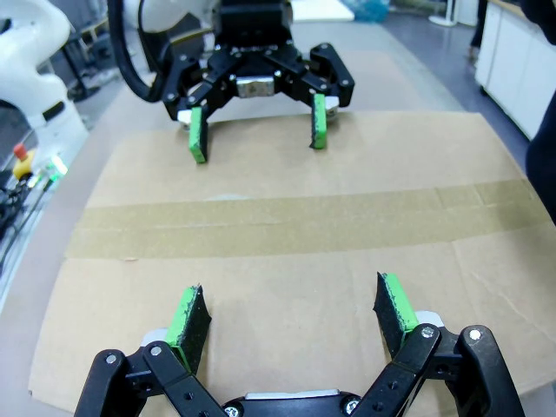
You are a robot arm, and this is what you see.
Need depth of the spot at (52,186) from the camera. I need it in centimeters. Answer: 58.1 cm or so.
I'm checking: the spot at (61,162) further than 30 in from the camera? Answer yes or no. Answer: No
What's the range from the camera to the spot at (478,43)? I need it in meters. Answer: I'd estimate 2.407 m.
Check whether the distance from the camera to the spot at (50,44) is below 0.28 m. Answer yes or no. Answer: No
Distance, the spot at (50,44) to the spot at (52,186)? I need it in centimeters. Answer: About 31.7 cm.
